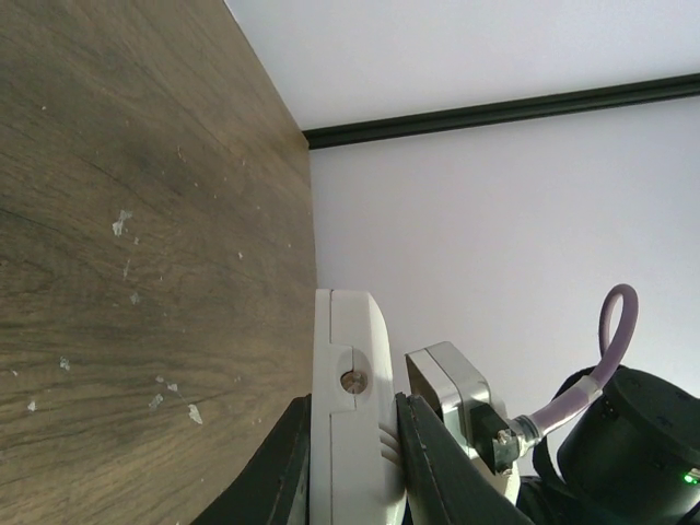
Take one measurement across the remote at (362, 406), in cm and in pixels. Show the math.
Physical size: about 1.6 cm
Opposite edges: (312, 406), (395, 406)
Size in the image = 395 - 312 = 83 px
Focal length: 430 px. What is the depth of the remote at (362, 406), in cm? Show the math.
Depth = focal length * physical size / size in the image = 430 * 1.6 / 83 = 8.3 cm
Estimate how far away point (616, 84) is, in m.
0.748
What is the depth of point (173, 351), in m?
0.294
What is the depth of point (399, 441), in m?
0.076
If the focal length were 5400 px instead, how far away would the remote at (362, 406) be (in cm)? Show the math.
Depth = focal length * physical size / size in the image = 5400 * 1.6 / 83 = 104.1 cm
